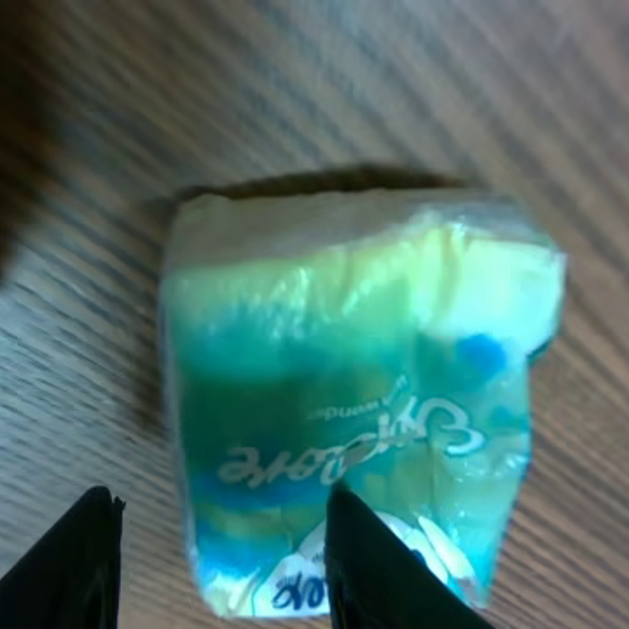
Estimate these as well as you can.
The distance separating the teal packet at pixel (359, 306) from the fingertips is 4.3 cm.
